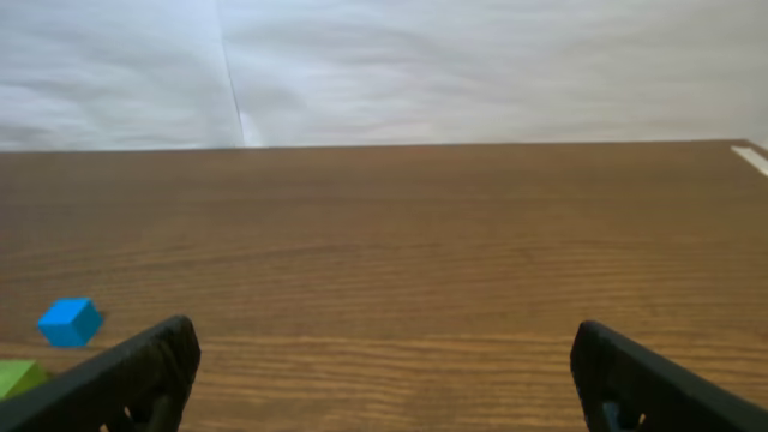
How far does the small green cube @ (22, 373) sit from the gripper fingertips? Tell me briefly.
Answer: Looks like 11.6 inches.
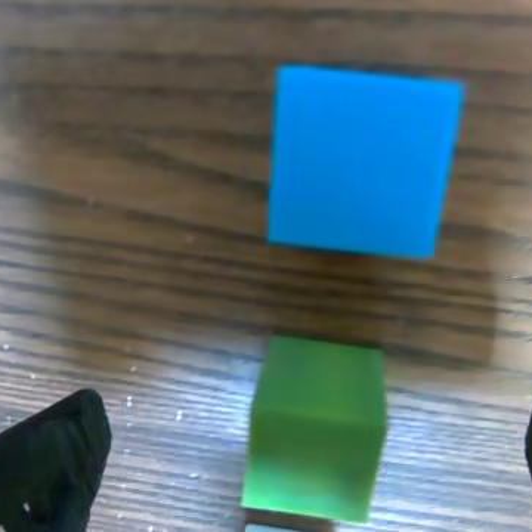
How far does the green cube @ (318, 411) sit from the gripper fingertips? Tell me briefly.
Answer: Looks like 0.4 inches.
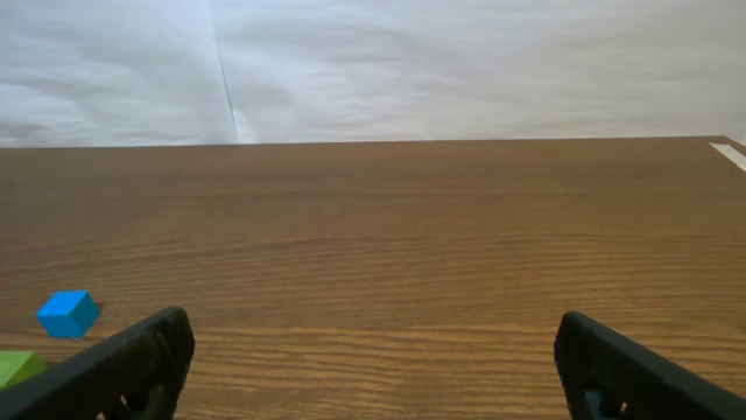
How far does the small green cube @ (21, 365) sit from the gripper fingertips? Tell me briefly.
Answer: Looks like 11.5 inches.
